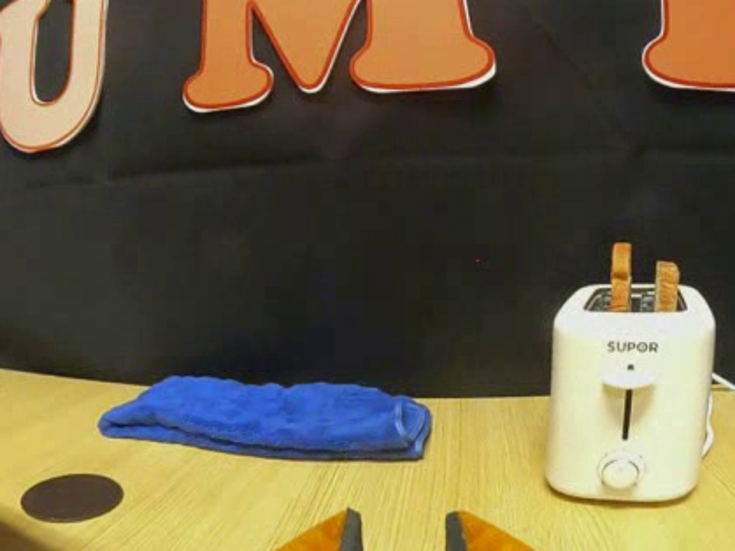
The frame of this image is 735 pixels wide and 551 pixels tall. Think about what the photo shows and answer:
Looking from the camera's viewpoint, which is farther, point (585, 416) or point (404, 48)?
point (404, 48)

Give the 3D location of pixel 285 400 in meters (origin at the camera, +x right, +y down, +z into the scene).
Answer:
(-0.094, 0.161, 0.617)

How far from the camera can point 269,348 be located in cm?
68.1

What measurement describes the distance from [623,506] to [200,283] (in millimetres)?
552

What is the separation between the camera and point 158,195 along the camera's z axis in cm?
67.6

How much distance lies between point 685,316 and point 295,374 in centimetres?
47.5

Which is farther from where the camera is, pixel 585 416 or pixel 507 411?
pixel 507 411

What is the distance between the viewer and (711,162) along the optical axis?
0.462m

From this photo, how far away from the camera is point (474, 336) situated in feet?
1.994

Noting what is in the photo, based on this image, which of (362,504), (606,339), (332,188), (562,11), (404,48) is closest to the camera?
(606,339)

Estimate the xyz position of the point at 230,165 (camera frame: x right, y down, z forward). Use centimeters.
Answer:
(-16.3, -14.7, 64.1)

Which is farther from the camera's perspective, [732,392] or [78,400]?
[78,400]

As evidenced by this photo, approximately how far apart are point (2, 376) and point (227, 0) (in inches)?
28.69

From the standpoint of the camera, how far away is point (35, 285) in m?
0.764

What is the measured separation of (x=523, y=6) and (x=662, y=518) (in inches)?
20.94

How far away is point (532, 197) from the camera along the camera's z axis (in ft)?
1.785

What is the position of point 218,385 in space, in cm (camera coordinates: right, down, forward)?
(-18.2, 15.0, 65.2)

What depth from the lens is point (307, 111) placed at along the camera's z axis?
59.9 cm

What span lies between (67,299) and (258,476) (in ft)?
1.550

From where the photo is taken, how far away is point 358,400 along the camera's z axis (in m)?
0.601

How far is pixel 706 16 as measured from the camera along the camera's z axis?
0.415 m

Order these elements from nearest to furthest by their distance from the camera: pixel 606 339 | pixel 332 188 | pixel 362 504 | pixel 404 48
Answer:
pixel 606 339, pixel 362 504, pixel 404 48, pixel 332 188

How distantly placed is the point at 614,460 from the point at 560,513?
0.209ft
